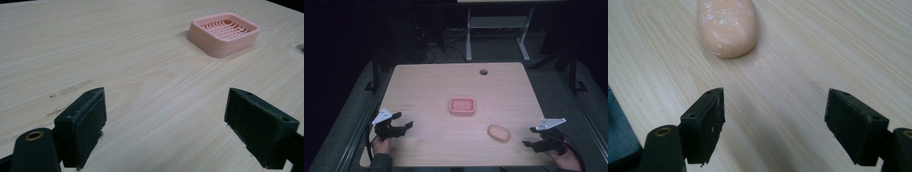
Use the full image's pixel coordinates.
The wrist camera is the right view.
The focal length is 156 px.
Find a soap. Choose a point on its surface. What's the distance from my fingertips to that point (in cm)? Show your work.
Where the fingertips would meet: pixel (772, 94), depth ≈ 11.2 cm
Soap: pixel (727, 26), depth ≈ 14.4 cm
Ahead = object depth - fingertip depth = 14.4 - 11.2 = 3.2 cm
Right of the fingertips ≈ -3.9 cm
Down from the fingertips ≈ -6.1 cm
Straight-line distance = sqrt(ahead^2 + right^2 + down^2) = sqrt(3.2^2 + (-3.9)^2 + (-6.1)^2) = 7.9 cm
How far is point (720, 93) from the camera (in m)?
0.091
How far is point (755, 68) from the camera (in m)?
0.155
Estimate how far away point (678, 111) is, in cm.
14.1
